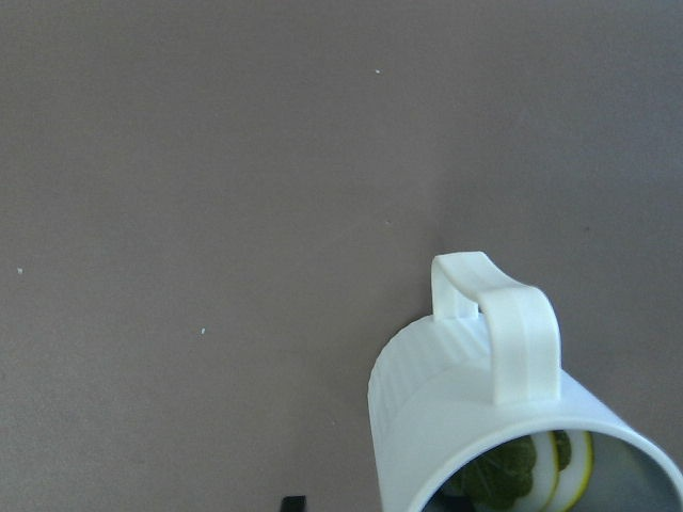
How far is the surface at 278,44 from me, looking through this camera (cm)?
About 19.1 cm.
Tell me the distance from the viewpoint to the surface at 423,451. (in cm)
About 13.9 cm.
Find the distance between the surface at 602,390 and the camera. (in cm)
About 22.8 cm.
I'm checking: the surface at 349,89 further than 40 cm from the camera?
No.
